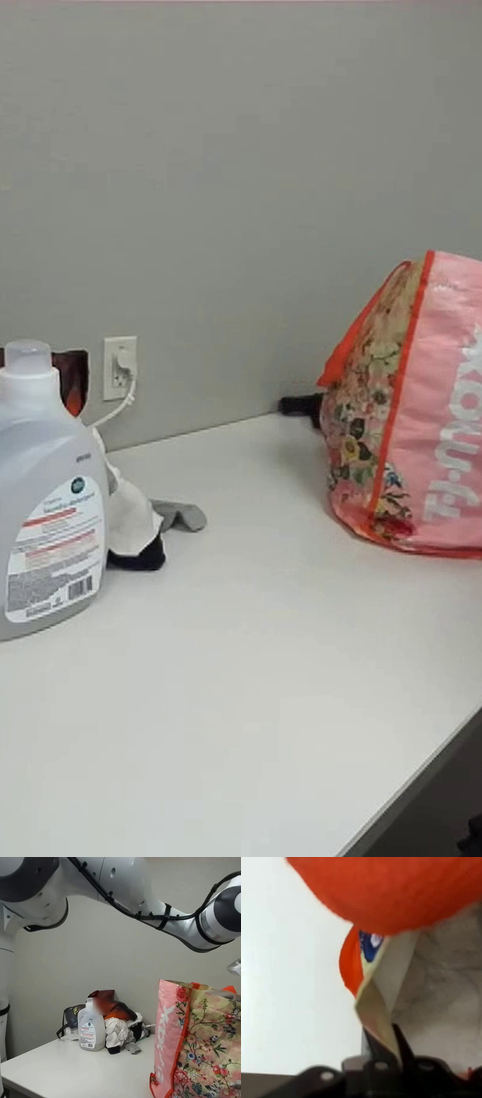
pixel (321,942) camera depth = 46.4 cm
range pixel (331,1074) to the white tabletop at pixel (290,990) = 38.8 cm
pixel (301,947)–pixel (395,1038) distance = 33.1 cm
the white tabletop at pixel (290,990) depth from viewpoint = 49.8 cm
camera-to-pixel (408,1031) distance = 22.3 cm
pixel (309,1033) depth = 53.8 cm
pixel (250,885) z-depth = 42.6 cm
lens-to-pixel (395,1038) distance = 15.2 cm
